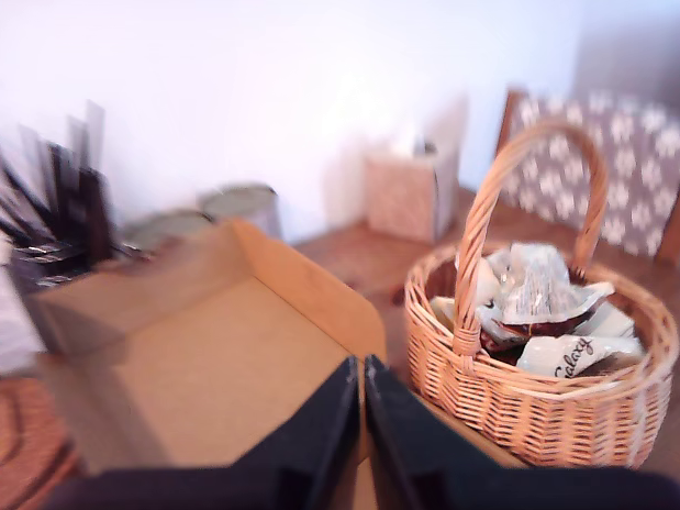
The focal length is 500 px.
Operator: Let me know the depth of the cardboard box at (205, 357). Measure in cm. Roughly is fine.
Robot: 45 cm
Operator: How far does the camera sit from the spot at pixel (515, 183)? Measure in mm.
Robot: 829 mm
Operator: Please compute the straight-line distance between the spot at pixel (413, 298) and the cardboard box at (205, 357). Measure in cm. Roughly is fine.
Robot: 20 cm
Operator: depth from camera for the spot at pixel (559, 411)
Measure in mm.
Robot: 340 mm
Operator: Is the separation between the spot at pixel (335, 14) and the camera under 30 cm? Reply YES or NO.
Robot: NO
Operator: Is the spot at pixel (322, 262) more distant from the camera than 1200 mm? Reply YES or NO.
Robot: NO
